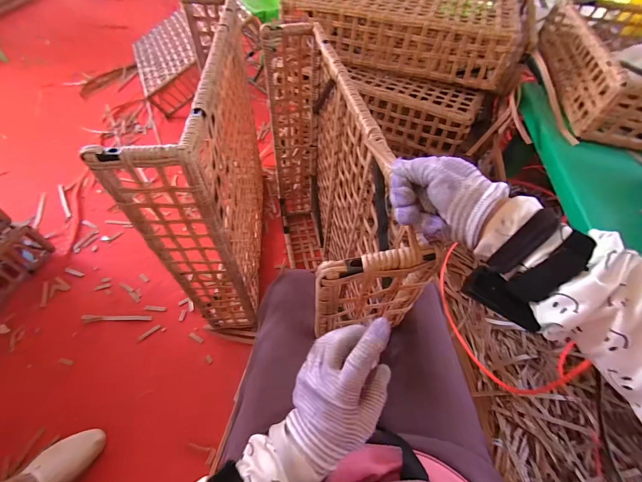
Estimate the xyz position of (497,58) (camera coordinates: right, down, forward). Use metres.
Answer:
(0.446, -0.463, 0.726)

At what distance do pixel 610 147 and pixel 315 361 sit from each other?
0.836m

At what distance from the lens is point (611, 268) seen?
0.196 metres

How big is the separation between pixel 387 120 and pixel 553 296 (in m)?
0.749

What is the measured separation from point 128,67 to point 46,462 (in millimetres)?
1904

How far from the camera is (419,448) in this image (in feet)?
1.167

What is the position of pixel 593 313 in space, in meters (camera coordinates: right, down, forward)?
(0.195, 0.052, 0.205)

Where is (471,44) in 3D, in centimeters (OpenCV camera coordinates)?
(38.1, -49.8, 72.6)

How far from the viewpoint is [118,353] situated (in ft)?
2.611

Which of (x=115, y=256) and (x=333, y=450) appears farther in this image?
(x=115, y=256)

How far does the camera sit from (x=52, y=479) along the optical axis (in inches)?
23.37

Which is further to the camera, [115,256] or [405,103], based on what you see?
[115,256]

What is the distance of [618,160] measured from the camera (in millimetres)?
648

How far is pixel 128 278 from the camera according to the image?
0.923 metres

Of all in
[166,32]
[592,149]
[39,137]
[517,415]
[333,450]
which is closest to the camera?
[333,450]

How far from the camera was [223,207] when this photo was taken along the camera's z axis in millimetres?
509

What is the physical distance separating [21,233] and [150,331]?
496mm

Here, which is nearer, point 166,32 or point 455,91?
point 455,91

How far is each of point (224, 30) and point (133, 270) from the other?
75.3cm

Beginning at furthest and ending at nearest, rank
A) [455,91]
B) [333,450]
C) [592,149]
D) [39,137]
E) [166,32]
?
[166,32], [39,137], [455,91], [592,149], [333,450]

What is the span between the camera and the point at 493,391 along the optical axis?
0.769 m

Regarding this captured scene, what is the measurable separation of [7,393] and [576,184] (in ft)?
4.996

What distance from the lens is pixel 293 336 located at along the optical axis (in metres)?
0.432
